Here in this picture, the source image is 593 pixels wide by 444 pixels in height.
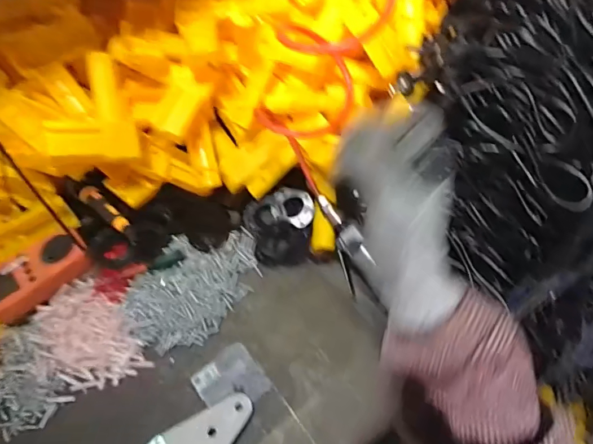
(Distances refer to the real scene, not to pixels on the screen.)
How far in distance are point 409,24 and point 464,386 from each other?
0.399 metres

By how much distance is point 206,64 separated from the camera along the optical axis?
20.87 inches

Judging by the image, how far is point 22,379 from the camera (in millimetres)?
494

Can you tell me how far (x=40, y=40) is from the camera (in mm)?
530

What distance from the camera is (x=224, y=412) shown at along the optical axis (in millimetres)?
457

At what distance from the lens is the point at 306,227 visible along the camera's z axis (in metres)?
0.588

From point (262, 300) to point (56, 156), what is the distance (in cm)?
29.7

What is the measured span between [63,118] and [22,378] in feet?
1.011

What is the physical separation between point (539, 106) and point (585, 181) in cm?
9.1

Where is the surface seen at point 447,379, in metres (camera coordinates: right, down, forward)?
(0.115, 0.120, 0.323)

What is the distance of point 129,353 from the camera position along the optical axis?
0.506 m

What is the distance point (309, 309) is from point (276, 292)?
0.047 meters

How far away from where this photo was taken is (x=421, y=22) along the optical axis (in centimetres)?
50.0

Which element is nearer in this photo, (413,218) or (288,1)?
(413,218)

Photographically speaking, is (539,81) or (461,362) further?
(539,81)

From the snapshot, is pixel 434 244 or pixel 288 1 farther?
pixel 288 1

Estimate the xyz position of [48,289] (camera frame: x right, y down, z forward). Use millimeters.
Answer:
(-301, 82, 515)

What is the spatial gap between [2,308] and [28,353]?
0.061 meters

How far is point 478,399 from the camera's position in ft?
1.092

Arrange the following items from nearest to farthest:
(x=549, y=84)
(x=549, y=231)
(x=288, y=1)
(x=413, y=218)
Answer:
(x=413, y=218)
(x=549, y=84)
(x=549, y=231)
(x=288, y=1)

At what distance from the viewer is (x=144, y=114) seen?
57.7 centimetres

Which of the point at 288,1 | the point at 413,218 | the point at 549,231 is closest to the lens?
the point at 413,218

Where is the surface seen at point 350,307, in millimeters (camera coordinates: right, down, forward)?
(68, 108, 535)
